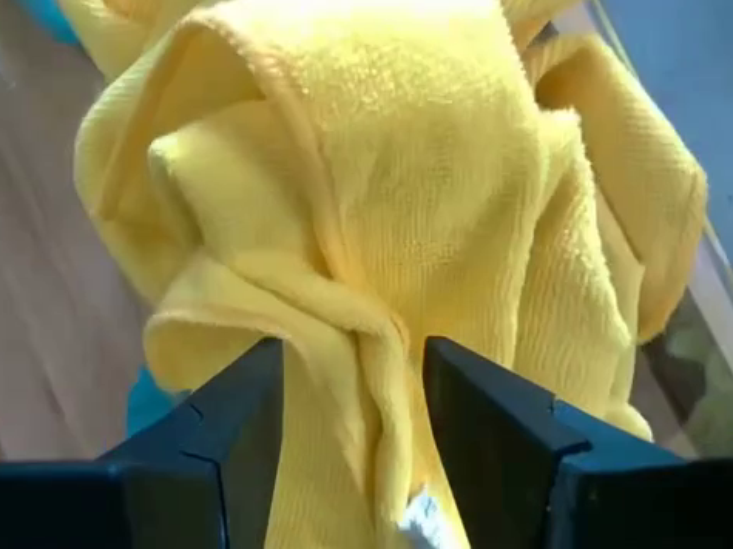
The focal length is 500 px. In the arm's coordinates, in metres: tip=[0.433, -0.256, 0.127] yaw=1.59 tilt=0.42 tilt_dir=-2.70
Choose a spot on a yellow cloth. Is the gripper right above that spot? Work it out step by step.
Yellow cloth: pixel (351, 272)
Going straight down, the gripper lands at: (366, 353)
Gap right in the picture ≈ -0.004 m
Gap up in the picture ≈ 0.019 m
Picture right, in the arm's axes = (cos(yaw), sin(yaw)) = (cos(1.59), sin(1.59)) = (-0.019, 1.000)
Picture up, in the arm's axes = (-sin(yaw), cos(yaw)) = (-1.000, -0.019)
Move = gap right · picture right + gap up · picture up = -0.004 · (-0.019, 1.000) + 0.019 · (-1.000, -0.019) = (-0.019, -0.004) m
Target = tip + move = (0.433, -0.256) + (-0.019, -0.004) = (0.414, -0.260) m
Distance to move = √((-0.019)² + (-0.004)²) = 0.019 m
Lined up (within 0.02 m)? 0.019 < 0.02, so yes
